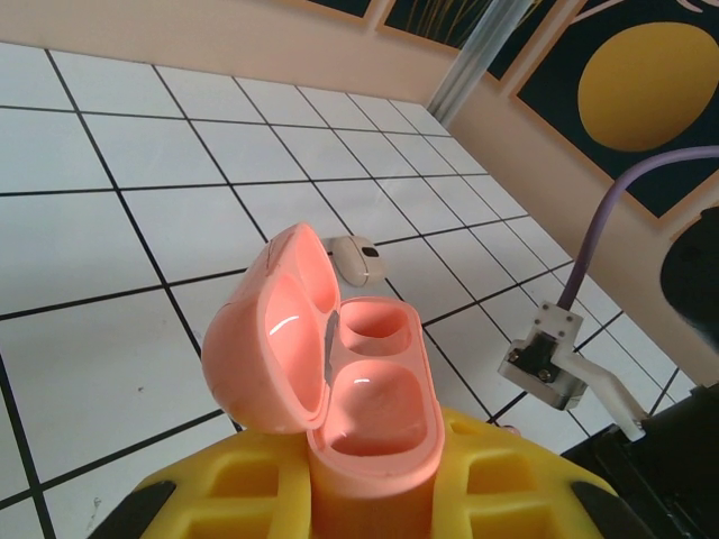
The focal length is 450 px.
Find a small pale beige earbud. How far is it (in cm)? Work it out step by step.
Pixel: (357, 258)
Edge pixels: (344, 236), (368, 284)
Span in the image = √((368 − 344)² + (284 − 236)²) = 54 px
Real span ≈ 5.1 cm
Depth = focal length × real span ÷ span in the image = 450 × 5.1 ÷ 54 = 42.5 cm
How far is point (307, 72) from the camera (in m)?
0.628
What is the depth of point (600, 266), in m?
0.720
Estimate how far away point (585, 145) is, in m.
0.709
